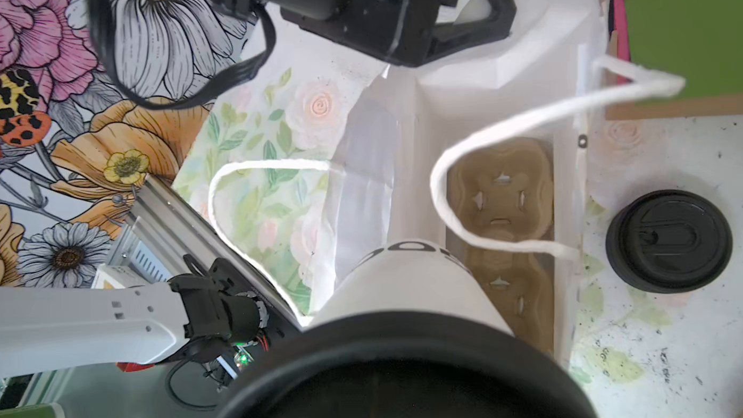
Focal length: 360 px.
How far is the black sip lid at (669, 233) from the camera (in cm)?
30.4
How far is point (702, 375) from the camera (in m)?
0.341
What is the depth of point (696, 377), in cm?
34.2
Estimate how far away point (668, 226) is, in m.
0.318
